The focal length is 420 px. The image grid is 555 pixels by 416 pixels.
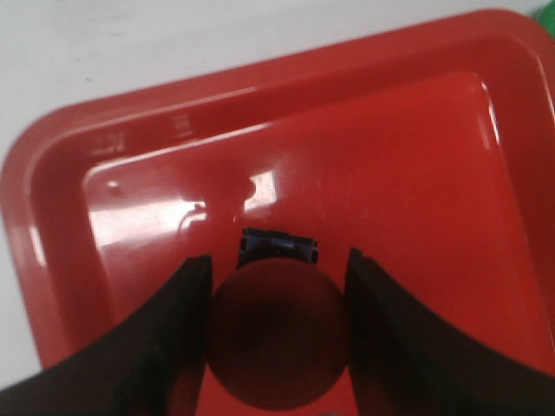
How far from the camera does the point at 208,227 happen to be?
0.21m

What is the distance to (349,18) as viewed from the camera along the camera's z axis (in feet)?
0.73

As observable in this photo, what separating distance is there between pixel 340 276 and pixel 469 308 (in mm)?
74

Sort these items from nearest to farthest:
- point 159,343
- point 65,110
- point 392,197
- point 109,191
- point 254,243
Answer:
1. point 159,343
2. point 254,243
3. point 65,110
4. point 109,191
5. point 392,197

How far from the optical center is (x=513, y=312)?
235mm

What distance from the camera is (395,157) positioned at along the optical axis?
230mm

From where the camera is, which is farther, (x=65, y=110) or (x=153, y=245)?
(x=153, y=245)

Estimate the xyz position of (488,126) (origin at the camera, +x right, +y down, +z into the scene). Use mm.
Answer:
(115, -34, 234)

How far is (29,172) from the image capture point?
0.18 m

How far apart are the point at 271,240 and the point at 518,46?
0.16 m

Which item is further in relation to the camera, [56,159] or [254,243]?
[56,159]

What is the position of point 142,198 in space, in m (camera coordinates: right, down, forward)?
(-0.067, 0.005, 0.210)

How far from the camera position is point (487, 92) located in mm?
231

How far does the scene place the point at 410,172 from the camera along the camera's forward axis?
0.756 ft

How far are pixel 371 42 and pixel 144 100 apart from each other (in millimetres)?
107

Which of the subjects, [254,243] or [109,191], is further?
[109,191]

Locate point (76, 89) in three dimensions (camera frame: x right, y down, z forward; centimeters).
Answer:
(-9.8, -4.8, 20.9)

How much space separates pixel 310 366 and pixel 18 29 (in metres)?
0.21

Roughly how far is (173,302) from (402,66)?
0.17m

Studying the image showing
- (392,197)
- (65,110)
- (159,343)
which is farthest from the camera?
(392,197)

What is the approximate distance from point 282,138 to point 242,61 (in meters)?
0.04

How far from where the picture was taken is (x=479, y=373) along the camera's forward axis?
0.07 metres

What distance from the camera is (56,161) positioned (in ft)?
0.61
